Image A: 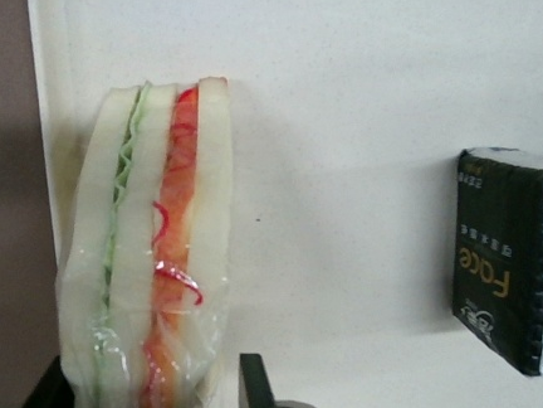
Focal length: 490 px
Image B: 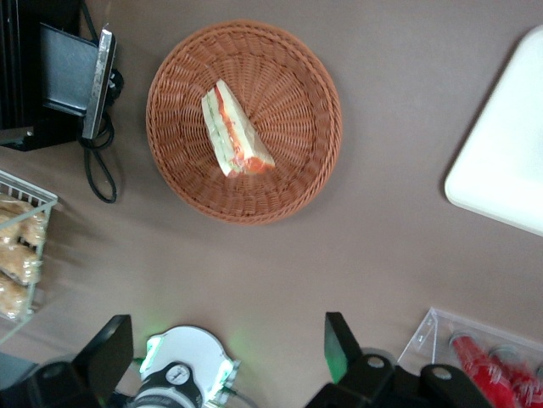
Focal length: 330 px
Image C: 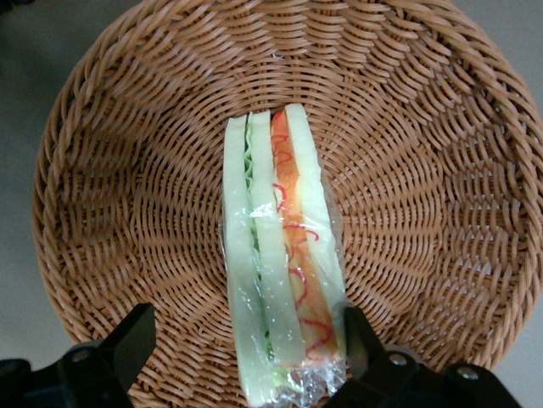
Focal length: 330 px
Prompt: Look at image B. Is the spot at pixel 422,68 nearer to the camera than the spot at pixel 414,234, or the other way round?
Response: the spot at pixel 422,68

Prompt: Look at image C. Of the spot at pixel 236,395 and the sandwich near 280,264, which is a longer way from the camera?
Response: the spot at pixel 236,395

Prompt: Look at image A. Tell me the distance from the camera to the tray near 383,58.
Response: about 19.9 cm

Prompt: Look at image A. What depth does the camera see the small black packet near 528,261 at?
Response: about 16.9 cm

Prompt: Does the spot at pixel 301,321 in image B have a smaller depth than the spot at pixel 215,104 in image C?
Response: no

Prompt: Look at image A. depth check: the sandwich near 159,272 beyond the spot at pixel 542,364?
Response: no

